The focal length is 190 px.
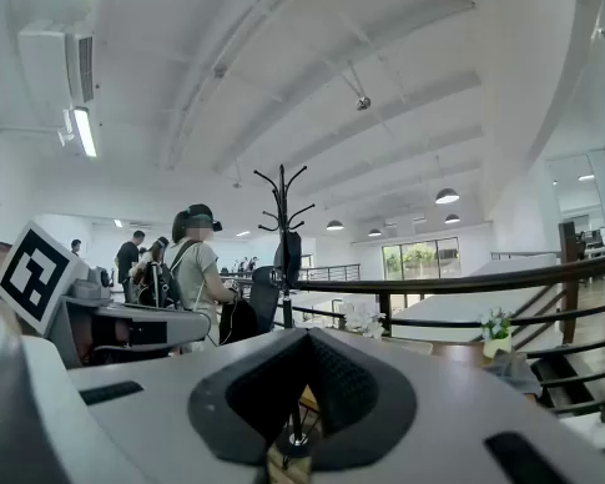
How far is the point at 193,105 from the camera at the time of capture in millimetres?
2130

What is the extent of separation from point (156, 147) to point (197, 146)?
0.826 metres

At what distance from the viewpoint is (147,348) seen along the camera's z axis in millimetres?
120

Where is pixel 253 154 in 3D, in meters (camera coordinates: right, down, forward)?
(-1.058, -1.898, 3.770)

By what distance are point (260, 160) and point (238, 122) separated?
3.833 feet

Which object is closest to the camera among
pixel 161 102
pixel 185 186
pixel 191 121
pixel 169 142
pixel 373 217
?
pixel 161 102

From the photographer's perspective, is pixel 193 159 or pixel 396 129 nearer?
pixel 396 129

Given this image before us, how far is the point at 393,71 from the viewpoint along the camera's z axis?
1.955 metres

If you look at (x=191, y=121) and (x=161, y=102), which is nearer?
(x=161, y=102)

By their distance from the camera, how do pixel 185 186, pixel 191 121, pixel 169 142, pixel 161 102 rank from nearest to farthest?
1. pixel 161 102
2. pixel 191 121
3. pixel 169 142
4. pixel 185 186

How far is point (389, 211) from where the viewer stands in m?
5.662

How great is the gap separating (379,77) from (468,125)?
206.6cm

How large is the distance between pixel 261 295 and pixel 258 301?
0.202 feet

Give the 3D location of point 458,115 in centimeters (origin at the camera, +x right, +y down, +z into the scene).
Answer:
(279.9, -227.6, 236.7)

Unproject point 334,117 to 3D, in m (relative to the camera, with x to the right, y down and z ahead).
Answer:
(0.583, -2.262, 3.013)

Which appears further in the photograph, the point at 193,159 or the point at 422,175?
the point at 422,175

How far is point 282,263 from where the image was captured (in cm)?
101.2

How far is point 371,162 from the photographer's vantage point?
13.752ft

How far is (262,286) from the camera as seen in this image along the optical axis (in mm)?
1503

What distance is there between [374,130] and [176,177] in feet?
15.103

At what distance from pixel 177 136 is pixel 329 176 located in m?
3.645

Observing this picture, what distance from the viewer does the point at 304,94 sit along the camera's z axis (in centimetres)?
233.2

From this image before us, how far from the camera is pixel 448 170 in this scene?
3774 millimetres
